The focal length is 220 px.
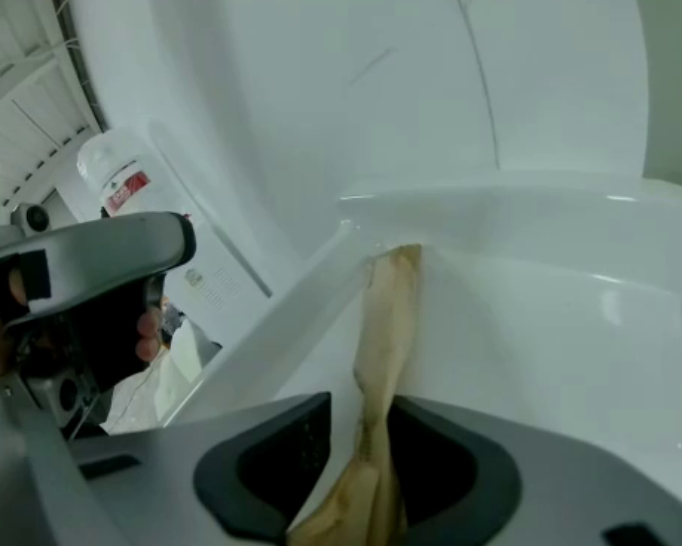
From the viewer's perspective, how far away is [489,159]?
0.127 metres

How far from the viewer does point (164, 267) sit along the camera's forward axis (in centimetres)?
8.8

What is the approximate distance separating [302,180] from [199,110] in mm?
274

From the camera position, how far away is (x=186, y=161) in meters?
0.567

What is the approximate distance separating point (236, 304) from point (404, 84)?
94.4 centimetres

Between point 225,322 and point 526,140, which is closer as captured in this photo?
point 526,140

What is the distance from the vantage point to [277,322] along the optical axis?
167mm

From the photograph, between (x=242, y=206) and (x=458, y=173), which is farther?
(x=242, y=206)

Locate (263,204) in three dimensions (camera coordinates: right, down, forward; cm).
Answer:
(-14.9, -13.1, 41.7)

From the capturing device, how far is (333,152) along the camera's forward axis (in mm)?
221

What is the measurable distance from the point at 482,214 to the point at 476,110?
2.73 inches

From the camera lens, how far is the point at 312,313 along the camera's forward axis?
17.9 centimetres

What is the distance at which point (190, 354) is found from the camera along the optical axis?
0.823 meters

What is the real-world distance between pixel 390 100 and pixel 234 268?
88.8 centimetres

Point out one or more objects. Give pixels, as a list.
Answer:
- packet (382,357)

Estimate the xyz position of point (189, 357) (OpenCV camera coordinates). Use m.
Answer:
(-0.653, 0.348, 0.837)

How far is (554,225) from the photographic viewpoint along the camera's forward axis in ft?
0.315

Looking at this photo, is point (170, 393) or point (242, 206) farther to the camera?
point (170, 393)
